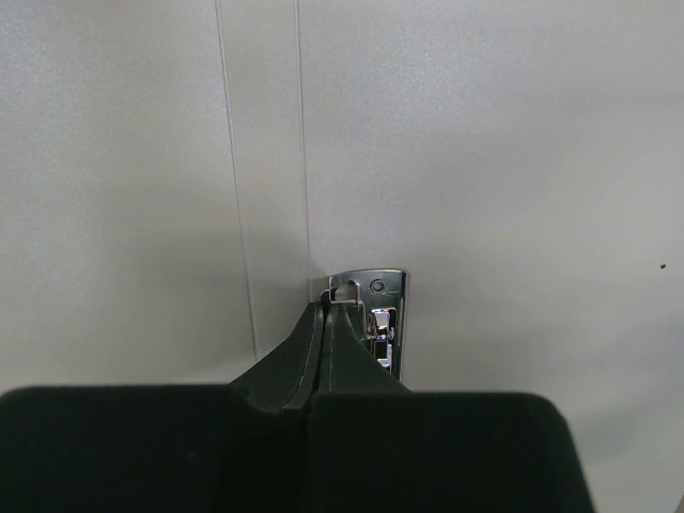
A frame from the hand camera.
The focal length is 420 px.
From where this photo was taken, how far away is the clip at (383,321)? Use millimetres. 152 mm
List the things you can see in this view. A pair of dark gripper fingers, a shiny silvery metal object and a pale surface with two thin lines and a small dark speck.
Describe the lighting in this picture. Dim, with soft shadows.
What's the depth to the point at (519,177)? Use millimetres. 149 mm
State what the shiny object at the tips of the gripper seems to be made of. It seems to be made of shiny, silvery metal.
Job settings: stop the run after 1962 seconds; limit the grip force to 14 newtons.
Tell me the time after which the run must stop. The run must stop after 1962 seconds.
